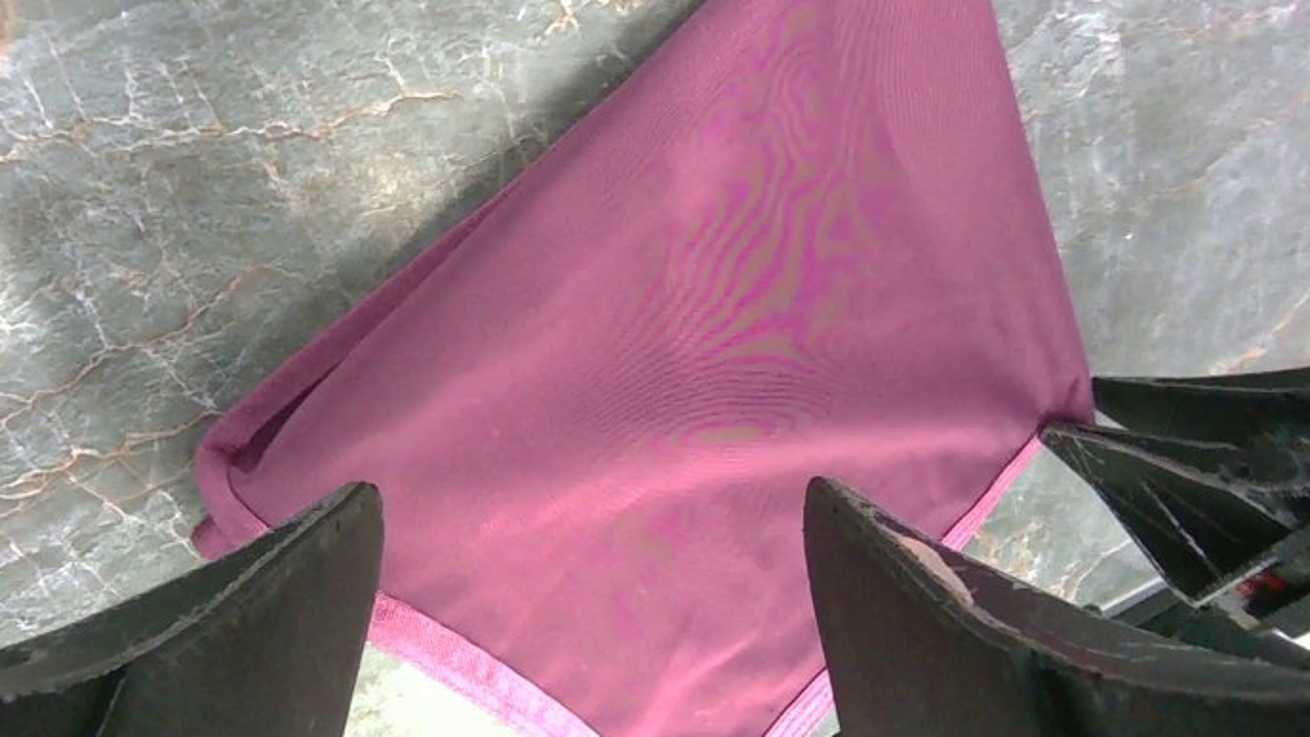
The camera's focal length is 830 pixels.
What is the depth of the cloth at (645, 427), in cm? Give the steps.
Physical span ~ 25.1 cm
Edge pixels: (434, 677), (993, 17)
Apparent span = sqrt((993 - 434)**2 + (677 - 17)**2) = 865 px
Depth = focal length * physical span / apparent span = 830 * 25.1 / 865 = 24.1 cm
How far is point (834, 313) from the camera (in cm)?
25.7
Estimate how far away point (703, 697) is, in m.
0.284
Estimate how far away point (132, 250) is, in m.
0.158
